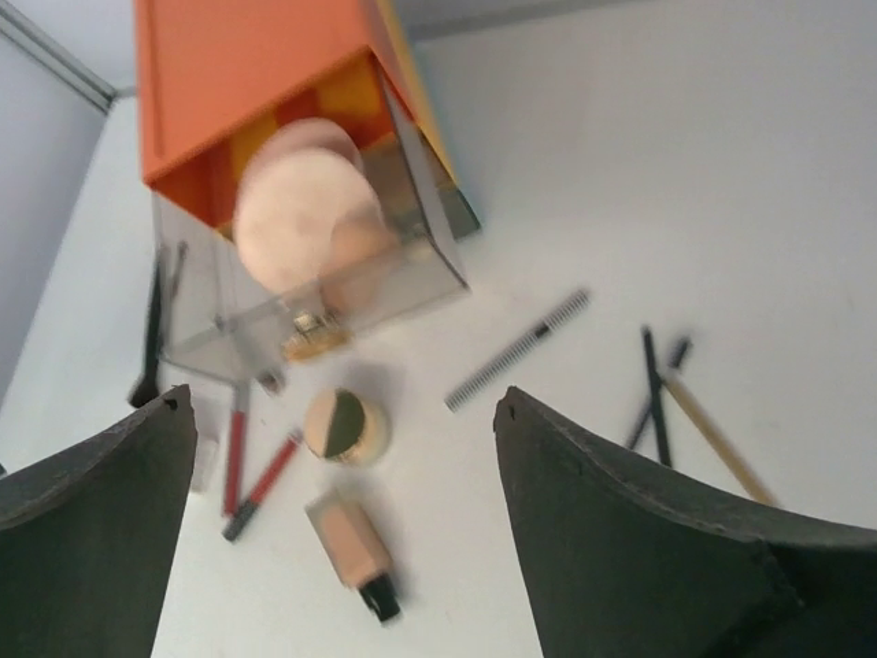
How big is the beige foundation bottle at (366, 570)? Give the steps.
Actual size ≈ 9.3 cm
Endpoints: (329, 495), (390, 617)
Size in pixels = √((390 − 329)² + (617 − 495)²) = 136 px
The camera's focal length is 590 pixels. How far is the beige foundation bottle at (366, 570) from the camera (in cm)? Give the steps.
Distance from the camera = focal length × actual size ÷ size in pixels = 590 × 9.3 ÷ 136 = 40.3 cm
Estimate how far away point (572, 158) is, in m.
0.472
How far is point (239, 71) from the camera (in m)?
0.354
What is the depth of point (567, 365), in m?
0.421
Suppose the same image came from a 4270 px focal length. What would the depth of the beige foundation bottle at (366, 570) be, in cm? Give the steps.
Distance from the camera = focal length × actual size ÷ size in pixels = 4270 × 9.3 ÷ 136 = 292.0 cm
